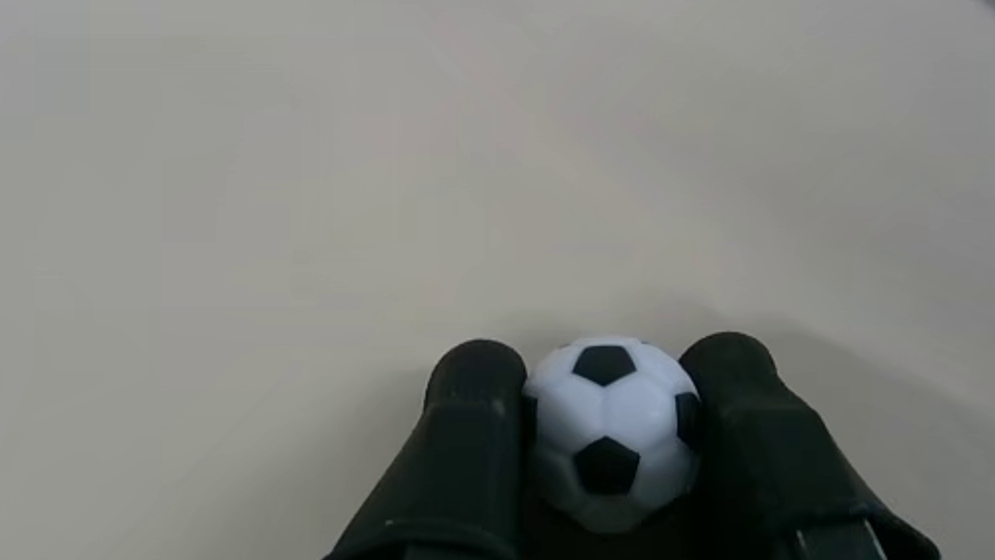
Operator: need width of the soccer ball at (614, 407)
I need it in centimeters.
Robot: My estimate is 1.7 centimeters.
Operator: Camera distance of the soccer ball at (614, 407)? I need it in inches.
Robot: Approximately 3.1 inches.
